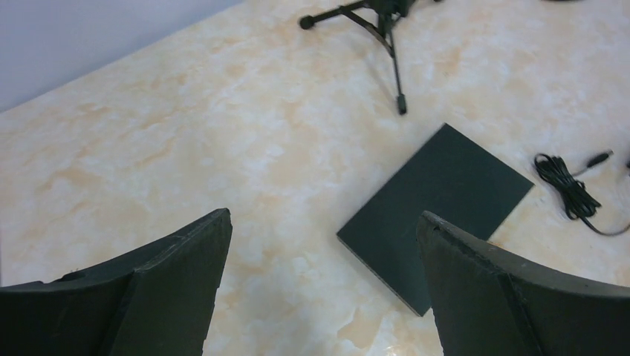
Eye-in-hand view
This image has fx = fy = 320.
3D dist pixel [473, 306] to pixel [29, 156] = 20.8 inches
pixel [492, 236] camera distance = 10.9 inches
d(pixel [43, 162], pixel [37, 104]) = 4.0 inches
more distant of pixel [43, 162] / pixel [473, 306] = pixel [43, 162]
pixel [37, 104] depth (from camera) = 17.4 inches
